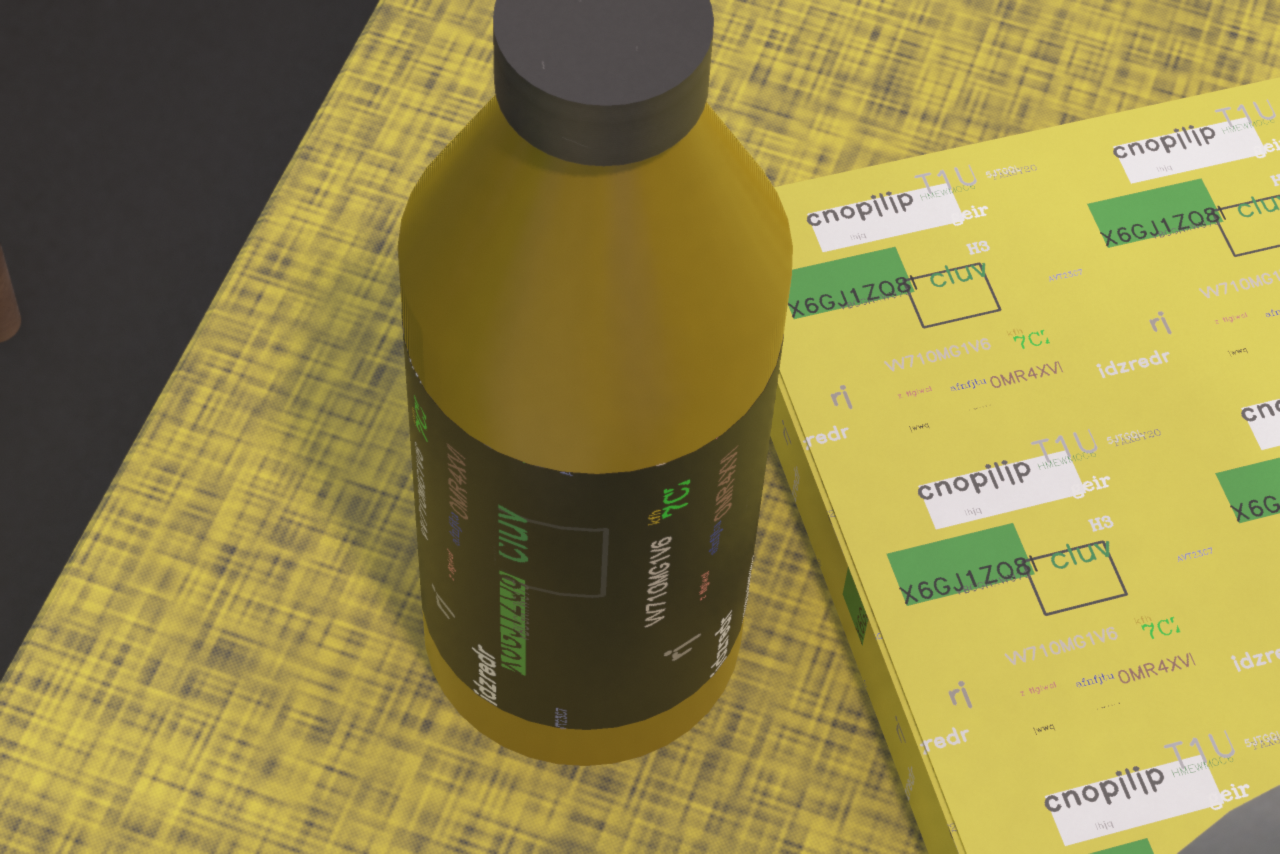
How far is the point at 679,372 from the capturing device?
397 millimetres

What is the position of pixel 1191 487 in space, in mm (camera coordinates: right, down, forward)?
(103, 11, 510)

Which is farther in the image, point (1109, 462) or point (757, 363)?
point (1109, 462)

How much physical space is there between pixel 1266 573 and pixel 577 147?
191mm

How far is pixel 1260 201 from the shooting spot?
0.547 meters

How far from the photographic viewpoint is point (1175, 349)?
0.527m

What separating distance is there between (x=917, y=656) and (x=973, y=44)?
0.164 meters

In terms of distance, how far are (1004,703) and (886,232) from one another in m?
0.105

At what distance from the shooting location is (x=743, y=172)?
1.312ft

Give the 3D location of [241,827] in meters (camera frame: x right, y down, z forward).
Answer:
(-0.071, 0.072, 0.488)

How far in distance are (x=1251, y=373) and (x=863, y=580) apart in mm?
90

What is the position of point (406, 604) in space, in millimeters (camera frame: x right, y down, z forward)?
(-44, 33, 514)

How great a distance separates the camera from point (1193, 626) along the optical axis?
19.45 inches

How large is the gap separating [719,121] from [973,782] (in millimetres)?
140

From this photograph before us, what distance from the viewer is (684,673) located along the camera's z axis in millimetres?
479

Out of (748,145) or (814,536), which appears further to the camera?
(748,145)

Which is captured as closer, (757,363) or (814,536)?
(757,363)

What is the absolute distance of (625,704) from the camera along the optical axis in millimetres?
478

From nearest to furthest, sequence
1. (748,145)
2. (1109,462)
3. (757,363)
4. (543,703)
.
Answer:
(757,363), (543,703), (1109,462), (748,145)

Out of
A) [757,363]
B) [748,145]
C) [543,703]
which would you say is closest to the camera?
[757,363]

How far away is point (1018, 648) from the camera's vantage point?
0.490m

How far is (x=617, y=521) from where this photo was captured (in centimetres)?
42.4

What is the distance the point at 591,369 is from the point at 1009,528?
0.137 metres
